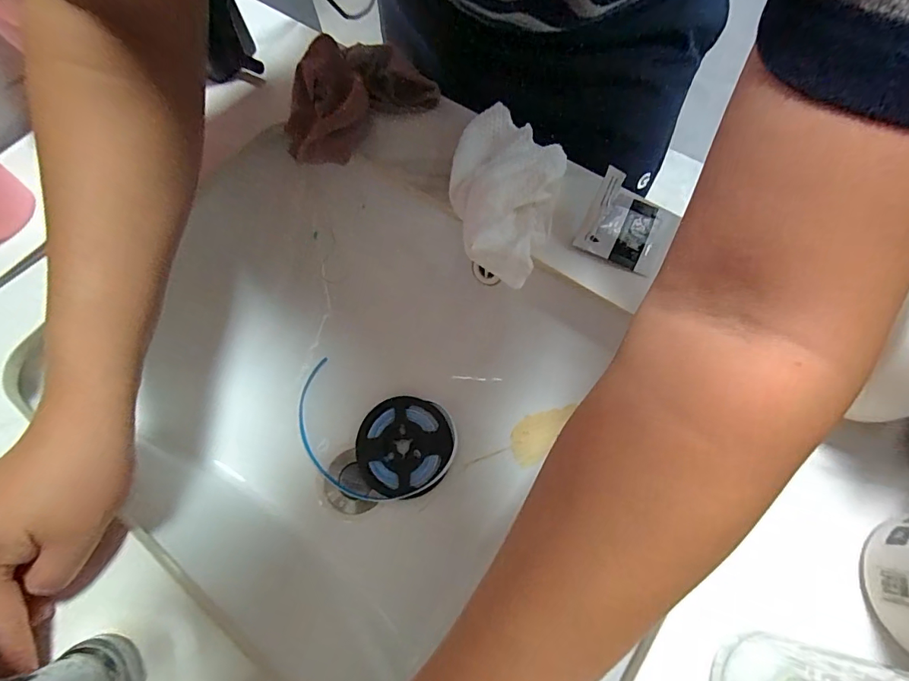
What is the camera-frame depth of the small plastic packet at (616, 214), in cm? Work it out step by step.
Edges: (623, 173), (586, 253)
Real size parallel to the image plane ≈ 6.3 cm
Size in pixels = sqrt((623 - 586)^2 + (253 - 173)^2) = 88 px
Focal length ≈ 440 px
Distance = focal length * real size / size in pixels = 440 * 6.3 / 88 = 31.5 cm
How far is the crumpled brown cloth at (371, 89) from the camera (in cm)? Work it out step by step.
Edges: (291, 98), (440, 98)
Real size parallel to the image plane ≈ 12.6 cm
Size in pixels = 440 - 291 = 149 px
Distance = focal length * real size / size in pixels = 440 * 12.6 / 149 = 37.2 cm
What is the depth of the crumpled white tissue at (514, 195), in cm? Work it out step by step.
Edges: (530, 127), (467, 257)
Real size parallel to the image plane ≈ 11.0 cm
Size in pixels = sqrt((530 - 467)^2 + (257 - 127)^2) = 144 px
Distance = focal length * real size / size in pixels = 440 * 11.0 / 144 = 33.6 cm
